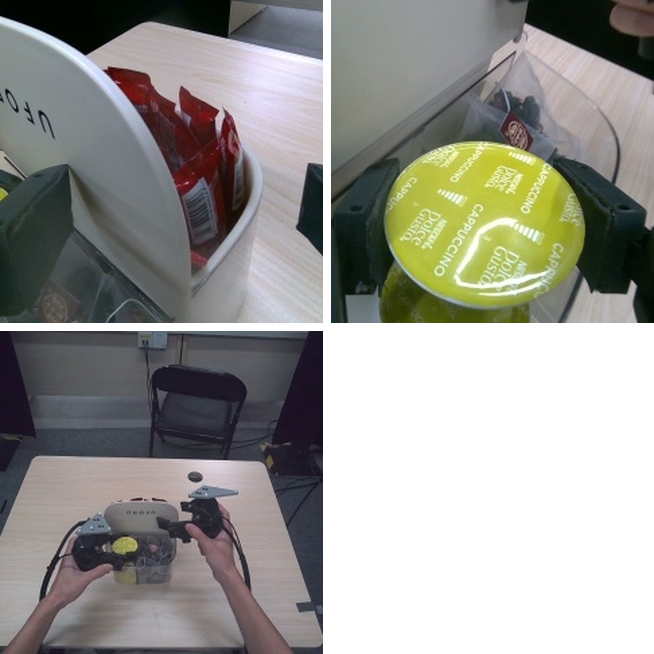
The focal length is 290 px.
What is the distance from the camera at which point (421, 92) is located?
11.2cm

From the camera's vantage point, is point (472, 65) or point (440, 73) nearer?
point (440, 73)

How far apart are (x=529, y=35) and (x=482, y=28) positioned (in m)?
0.332

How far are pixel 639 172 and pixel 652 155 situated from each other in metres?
0.035

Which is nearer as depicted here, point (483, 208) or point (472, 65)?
point (483, 208)

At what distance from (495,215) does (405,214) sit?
22 millimetres

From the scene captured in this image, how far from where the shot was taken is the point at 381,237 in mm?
70

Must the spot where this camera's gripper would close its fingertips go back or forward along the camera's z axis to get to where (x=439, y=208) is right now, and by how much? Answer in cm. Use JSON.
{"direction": "back", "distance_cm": 4.3}

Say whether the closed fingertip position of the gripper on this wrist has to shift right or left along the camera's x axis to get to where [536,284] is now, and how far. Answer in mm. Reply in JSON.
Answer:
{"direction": "right", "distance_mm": 16}

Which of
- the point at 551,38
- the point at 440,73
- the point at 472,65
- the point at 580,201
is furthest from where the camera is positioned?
the point at 551,38

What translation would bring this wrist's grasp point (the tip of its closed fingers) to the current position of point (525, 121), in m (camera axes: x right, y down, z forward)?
(0.025, -0.029, 0.046)

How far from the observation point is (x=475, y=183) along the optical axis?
77 millimetres

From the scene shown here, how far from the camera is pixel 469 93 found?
149 mm

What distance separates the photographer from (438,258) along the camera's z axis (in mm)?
61

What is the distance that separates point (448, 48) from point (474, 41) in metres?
0.021

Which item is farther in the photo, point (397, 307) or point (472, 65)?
point (472, 65)

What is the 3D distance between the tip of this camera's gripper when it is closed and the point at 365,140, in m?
0.043

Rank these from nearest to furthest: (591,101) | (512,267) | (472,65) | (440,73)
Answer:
1. (512,267)
2. (440,73)
3. (472,65)
4. (591,101)

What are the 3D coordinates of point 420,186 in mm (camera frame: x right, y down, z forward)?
(-19, 7, 75)

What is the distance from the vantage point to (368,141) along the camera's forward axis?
8.6 cm

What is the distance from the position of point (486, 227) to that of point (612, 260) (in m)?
0.031

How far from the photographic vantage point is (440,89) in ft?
0.406

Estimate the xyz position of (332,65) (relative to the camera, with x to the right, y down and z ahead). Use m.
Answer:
(-0.041, -0.025, 0.070)

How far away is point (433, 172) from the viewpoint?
79 millimetres

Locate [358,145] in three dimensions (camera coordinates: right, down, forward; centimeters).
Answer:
(-4.0, -0.5, 8.2)

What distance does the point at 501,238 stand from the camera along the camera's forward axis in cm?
6.6
